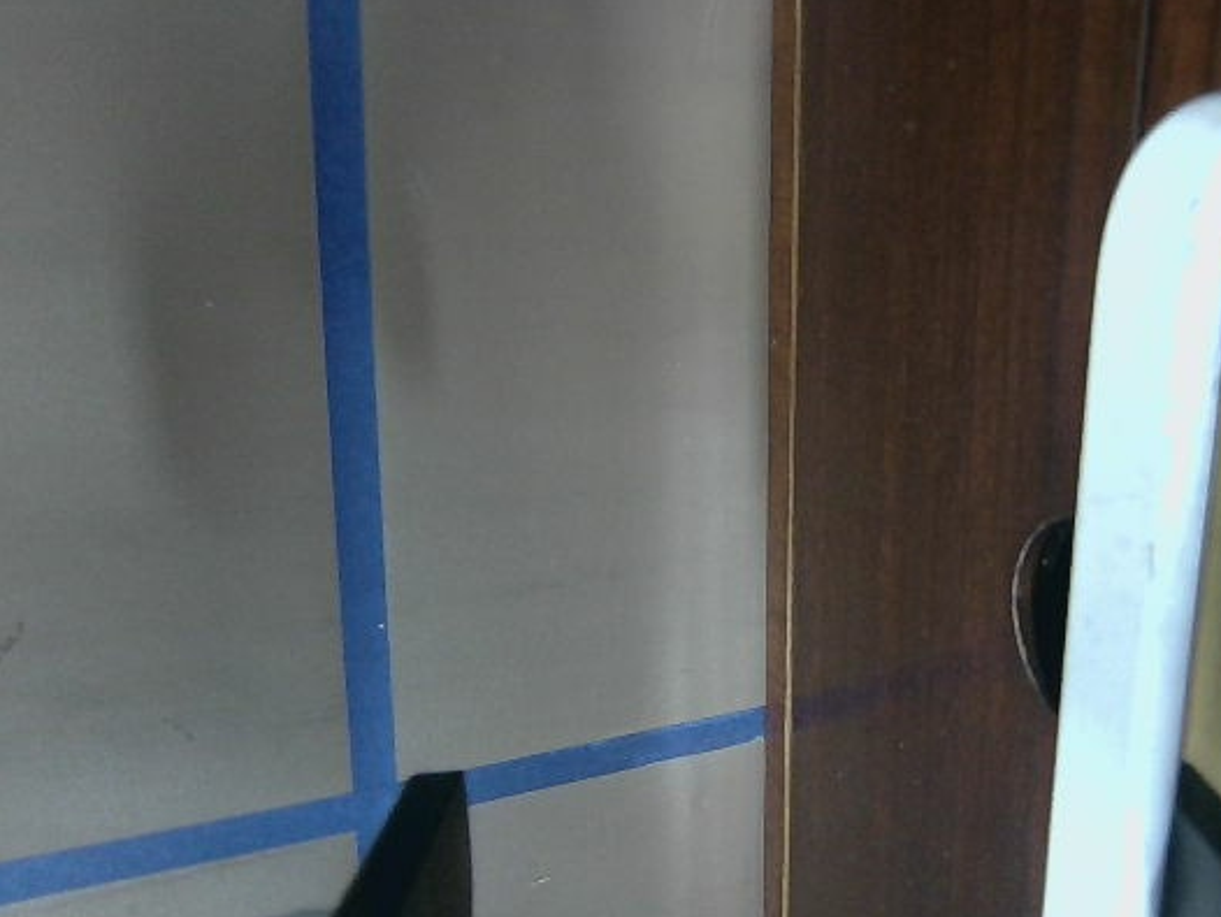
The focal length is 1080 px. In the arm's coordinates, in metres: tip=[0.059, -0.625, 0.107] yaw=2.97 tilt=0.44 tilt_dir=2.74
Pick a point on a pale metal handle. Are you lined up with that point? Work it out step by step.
Pale metal handle: at (1143, 539)
Going straight down, the gripper lands at: (561, 555)
Error right in the picture ~ 0.020 m
Error up in the picture ~ 0.049 m
Picture right, in the arm's axes = (cos(yaw), sin(yaw)) = (cos(2.97), sin(2.97)) = (-0.985, 0.171)
Picture up, in the arm's axes = (-sin(yaw), cos(yaw)) = (-0.171, -0.985)
Move = error right * picture right + error up * picture up = 0.020 * (-0.985, 0.171) + 0.049 * (-0.171, -0.985) = (-0.028, -0.045) m
Target = tip + move = (0.059, -0.625) + (-0.028, -0.045) = (0.031, -0.670) m
Distance to move = sqrt((-0.028)**2 + (-0.045)**2) = 0.053 m
Lined up (within 0.02 m)? 0.053 >= 0.02, so no
